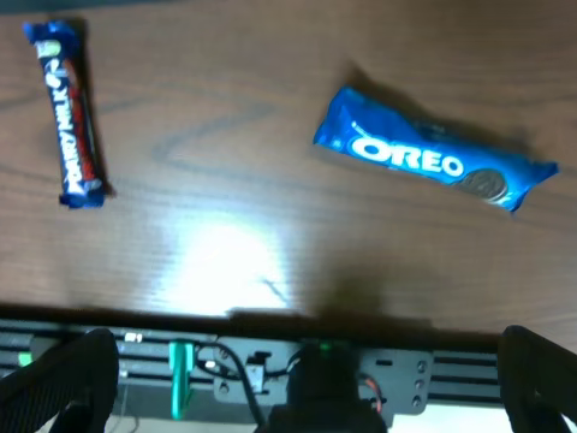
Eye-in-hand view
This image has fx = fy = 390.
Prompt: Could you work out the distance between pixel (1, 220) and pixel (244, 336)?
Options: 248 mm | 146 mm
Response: 248 mm

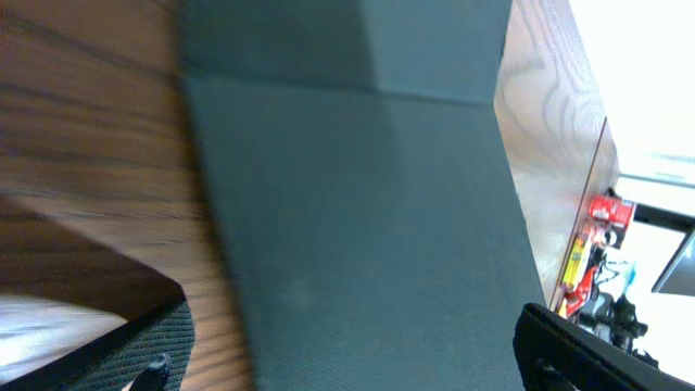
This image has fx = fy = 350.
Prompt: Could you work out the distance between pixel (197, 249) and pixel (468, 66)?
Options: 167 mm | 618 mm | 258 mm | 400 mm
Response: 167 mm

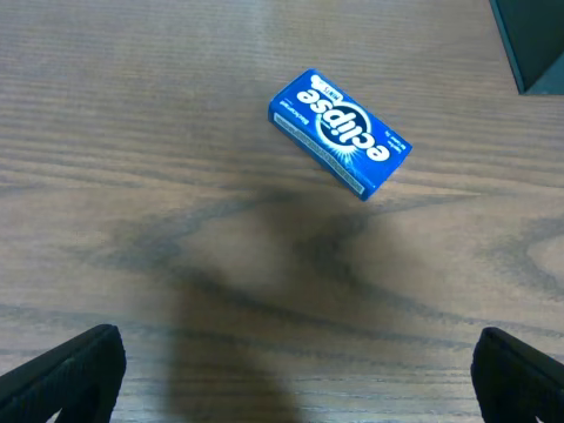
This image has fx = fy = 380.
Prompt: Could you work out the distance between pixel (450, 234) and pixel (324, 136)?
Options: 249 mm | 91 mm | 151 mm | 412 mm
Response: 91 mm

